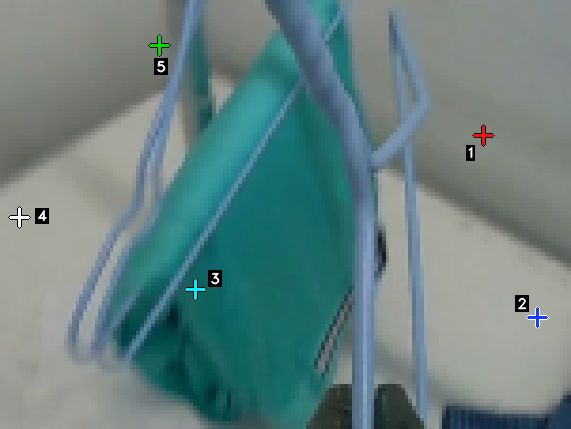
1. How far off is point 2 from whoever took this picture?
Looks like 62.8 centimetres.
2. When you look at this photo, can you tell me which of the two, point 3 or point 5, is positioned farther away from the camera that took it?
It's point 5.
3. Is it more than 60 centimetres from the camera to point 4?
yes
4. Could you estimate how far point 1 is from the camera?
Around 71.9 centimetres.
